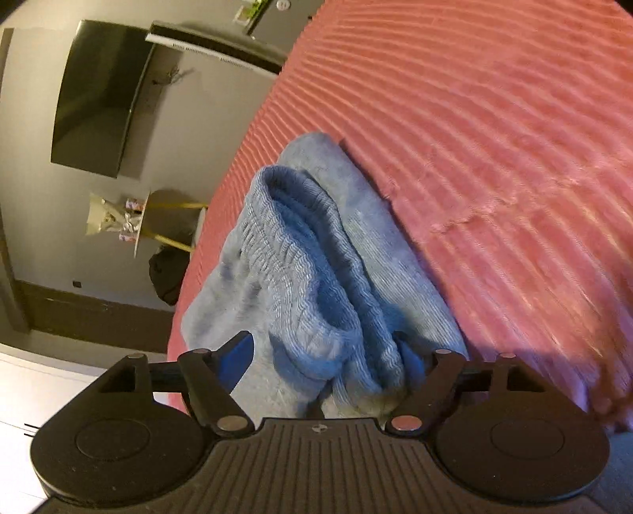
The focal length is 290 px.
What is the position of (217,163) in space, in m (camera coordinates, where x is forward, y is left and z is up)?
(1.746, 0.692, 0.689)

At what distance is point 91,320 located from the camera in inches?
92.36

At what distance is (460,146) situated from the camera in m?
0.12

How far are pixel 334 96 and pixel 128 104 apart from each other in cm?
167.4

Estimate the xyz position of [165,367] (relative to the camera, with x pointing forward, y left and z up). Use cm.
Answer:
(7.9, 4.9, -3.1)

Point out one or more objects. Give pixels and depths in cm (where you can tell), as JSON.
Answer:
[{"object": "pants", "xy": [301, 253]}, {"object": "bedspread", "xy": [495, 138], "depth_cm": 10.7}, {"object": "wall-mounted screen", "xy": [99, 99], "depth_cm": 108.8}, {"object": "small yellow-legged table", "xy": [142, 229], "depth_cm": 159.3}]

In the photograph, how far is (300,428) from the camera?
0.06 metres

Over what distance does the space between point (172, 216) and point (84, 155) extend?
807mm

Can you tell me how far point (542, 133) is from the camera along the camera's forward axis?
0.09m

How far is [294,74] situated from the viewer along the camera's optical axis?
1.077 ft

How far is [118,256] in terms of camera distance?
2046 millimetres

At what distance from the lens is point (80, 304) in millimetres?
2196

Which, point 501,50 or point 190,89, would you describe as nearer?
point 501,50

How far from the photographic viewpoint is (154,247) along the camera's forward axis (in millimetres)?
2102

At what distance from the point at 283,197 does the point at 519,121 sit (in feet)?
0.44

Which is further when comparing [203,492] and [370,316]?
[370,316]

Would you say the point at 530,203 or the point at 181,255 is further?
the point at 181,255

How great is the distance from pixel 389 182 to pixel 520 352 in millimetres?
112
